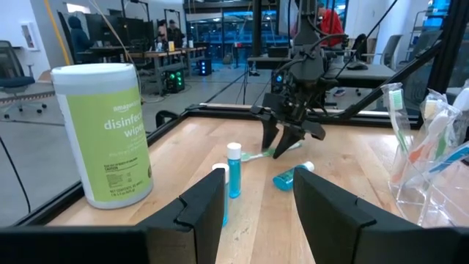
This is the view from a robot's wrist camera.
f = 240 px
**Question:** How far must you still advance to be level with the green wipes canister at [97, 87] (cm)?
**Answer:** approx. 21.6 centimetres

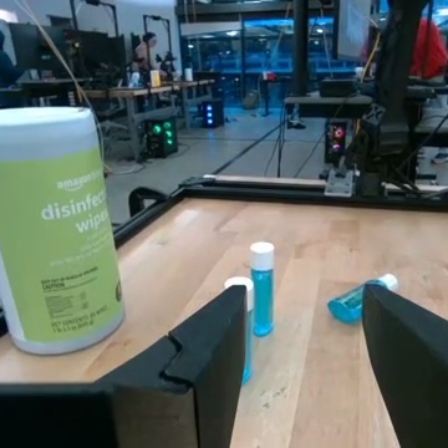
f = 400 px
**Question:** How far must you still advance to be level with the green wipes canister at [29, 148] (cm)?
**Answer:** approx. 21.6 centimetres

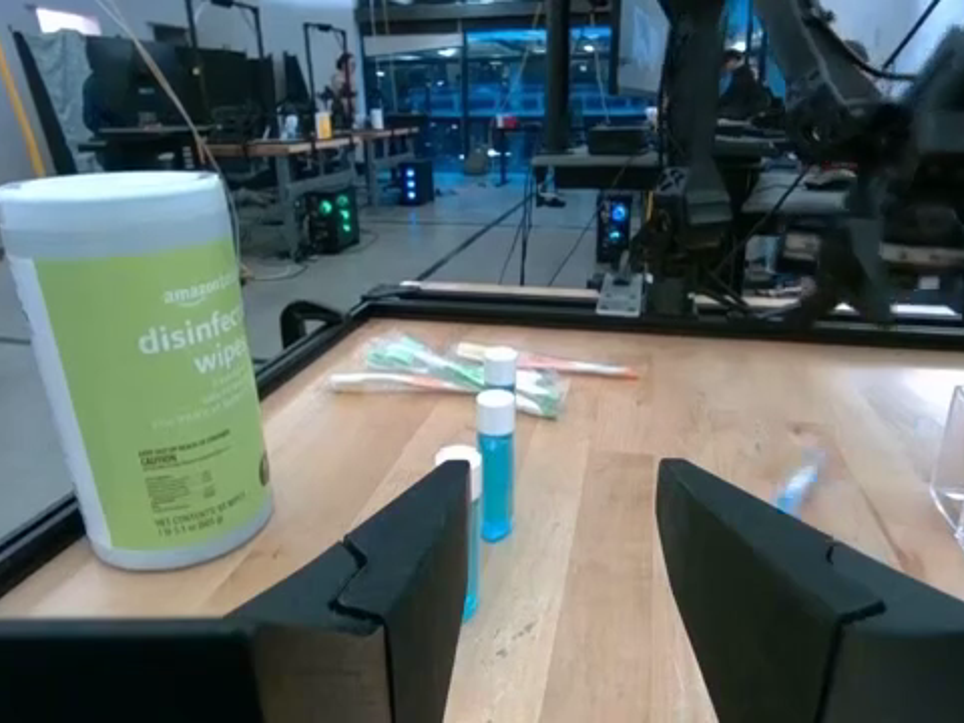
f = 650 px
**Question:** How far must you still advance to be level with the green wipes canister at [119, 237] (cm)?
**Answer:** approx. 21.6 centimetres

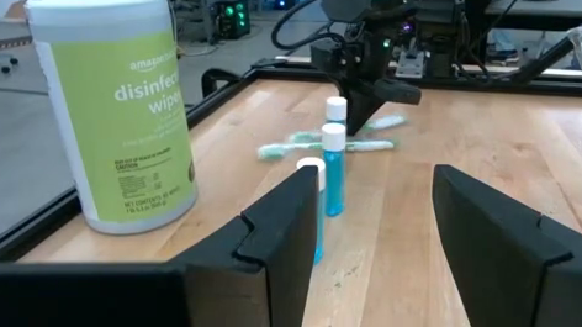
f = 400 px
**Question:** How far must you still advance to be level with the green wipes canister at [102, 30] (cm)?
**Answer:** approx. 21.6 centimetres

